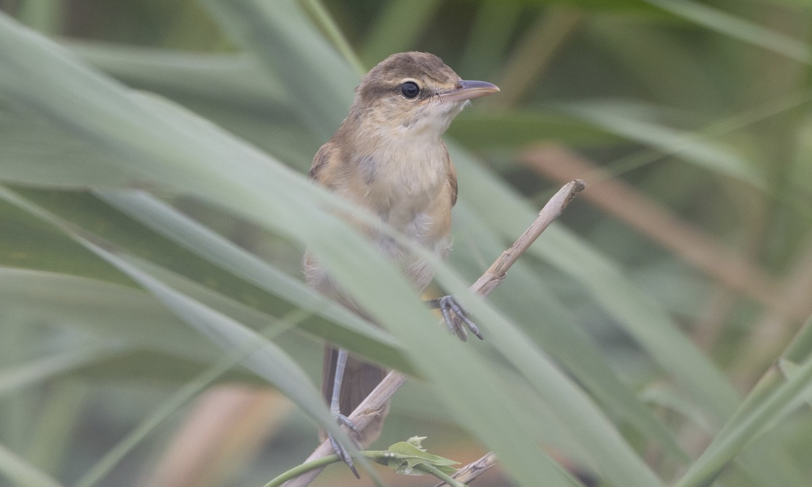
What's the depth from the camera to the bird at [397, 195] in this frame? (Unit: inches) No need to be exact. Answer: 14 in
